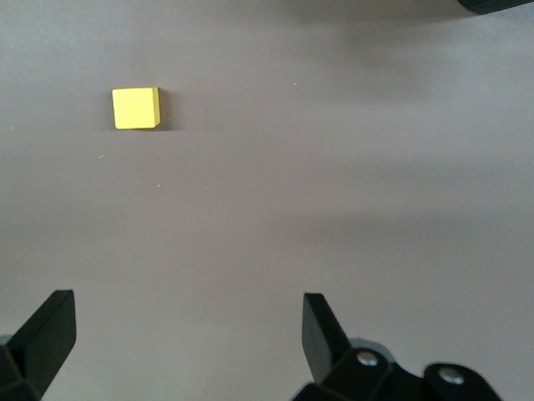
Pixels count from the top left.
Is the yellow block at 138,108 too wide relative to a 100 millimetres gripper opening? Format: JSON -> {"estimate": false}
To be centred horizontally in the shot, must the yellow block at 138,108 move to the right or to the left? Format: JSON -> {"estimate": "right"}
